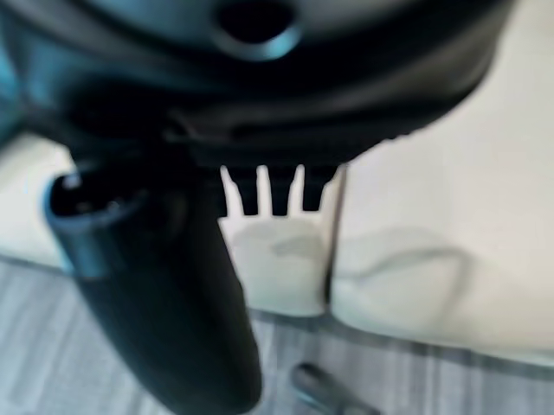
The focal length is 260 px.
depth to point (x=388, y=351) = 57.7 cm
depth order point (x=67, y=52) vs point (x=286, y=200) - farther = point (x=286, y=200)
point (x=423, y=36) range from camera = 4.4 cm
range to point (x=213, y=309) = 7.6 cm
point (x=378, y=98) observed depth = 5.2 cm
point (x=91, y=143) z distance from camera = 5.5 cm
